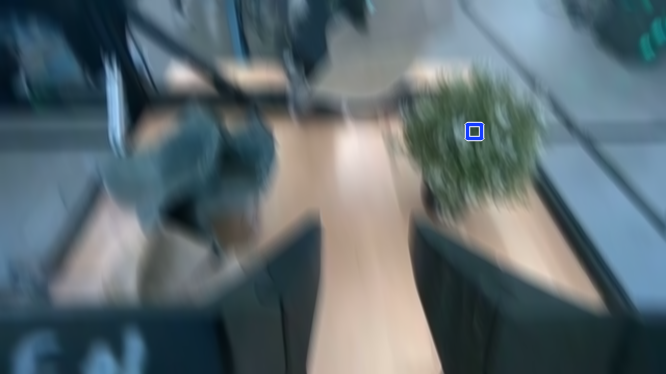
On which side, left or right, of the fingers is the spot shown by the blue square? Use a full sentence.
With respect to the fingers, the spot shown by the blue square is located on the right.
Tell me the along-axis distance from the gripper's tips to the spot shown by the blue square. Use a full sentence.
Depth-wise, along the approach, the spot shown by the blue square lies in front of the fingers by 28.9 centimetres.
